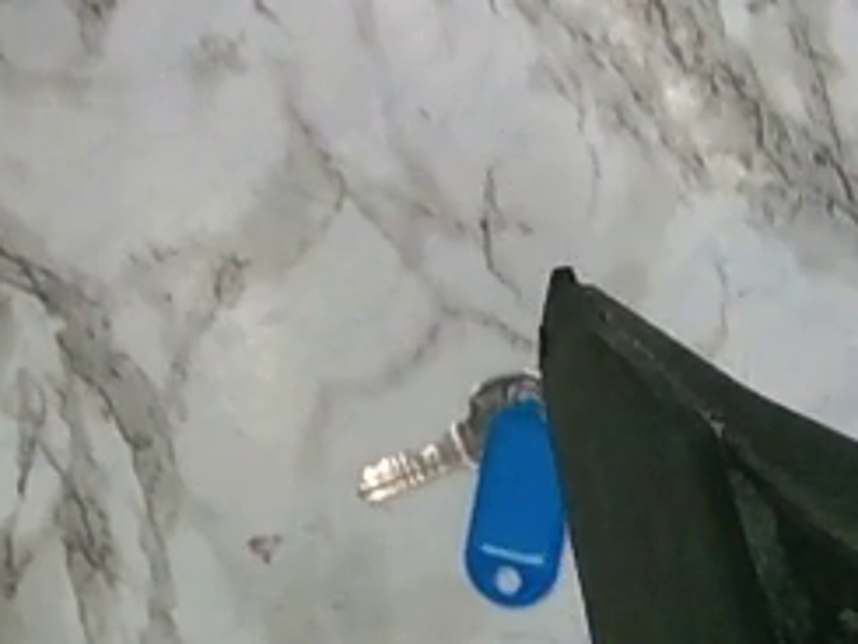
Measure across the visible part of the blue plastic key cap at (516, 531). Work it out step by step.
Physical span ≈ 4.8 cm
Endpoints: (516, 400), (516, 607)
Span in pixels = 607 - 400 = 207 px
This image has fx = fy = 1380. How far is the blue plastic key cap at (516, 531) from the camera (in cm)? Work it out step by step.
Depth = focal length * physical span / span in pixels = 1380 * 4.8 / 207 = 32.0 cm
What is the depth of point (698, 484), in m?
0.098
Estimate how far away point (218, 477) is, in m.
0.353
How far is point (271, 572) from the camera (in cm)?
34.4
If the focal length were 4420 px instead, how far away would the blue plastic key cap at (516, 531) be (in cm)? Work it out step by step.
Depth = focal length * physical span / span in pixels = 4420 * 4.8 / 207 = 102.5 cm
